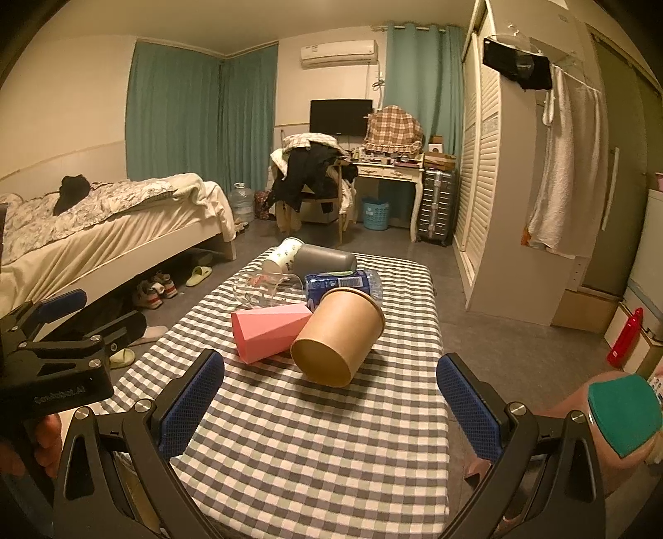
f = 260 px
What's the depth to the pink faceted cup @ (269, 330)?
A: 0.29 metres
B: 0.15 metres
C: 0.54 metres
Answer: A
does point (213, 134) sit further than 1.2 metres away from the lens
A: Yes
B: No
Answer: A
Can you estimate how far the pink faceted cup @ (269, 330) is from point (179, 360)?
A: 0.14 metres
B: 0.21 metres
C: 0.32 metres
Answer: A
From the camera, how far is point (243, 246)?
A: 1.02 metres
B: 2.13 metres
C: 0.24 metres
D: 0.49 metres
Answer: B
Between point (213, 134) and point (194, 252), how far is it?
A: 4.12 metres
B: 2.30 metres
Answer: B
